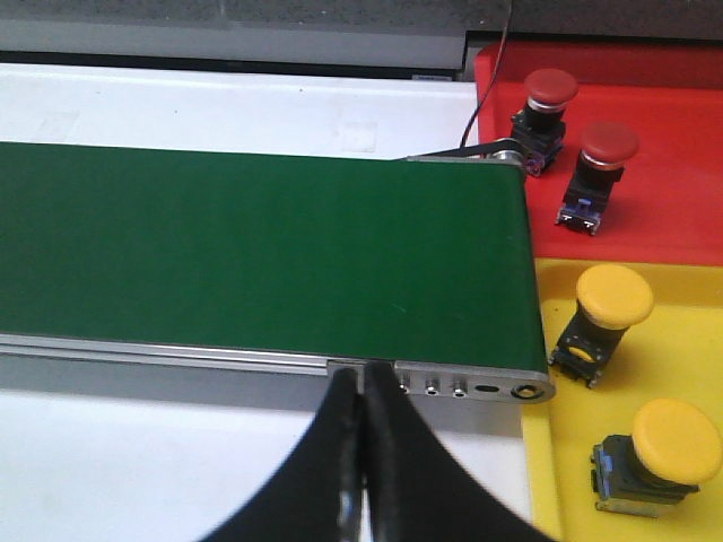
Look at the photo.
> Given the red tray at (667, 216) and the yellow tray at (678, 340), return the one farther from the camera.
That's the red tray.
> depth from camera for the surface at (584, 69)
The surface at (584, 69) sits about 51.3 cm away.
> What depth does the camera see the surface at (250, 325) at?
The surface at (250, 325) sits about 29.5 cm away.
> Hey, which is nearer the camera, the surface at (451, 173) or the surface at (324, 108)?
The nearer one is the surface at (451, 173).
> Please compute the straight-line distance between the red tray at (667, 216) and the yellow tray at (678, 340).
10.9 cm or so.
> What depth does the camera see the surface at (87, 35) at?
55.5 cm from the camera.
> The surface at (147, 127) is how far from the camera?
I'd estimate 51.3 cm.
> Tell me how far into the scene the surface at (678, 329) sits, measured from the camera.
It's about 36.2 cm away.
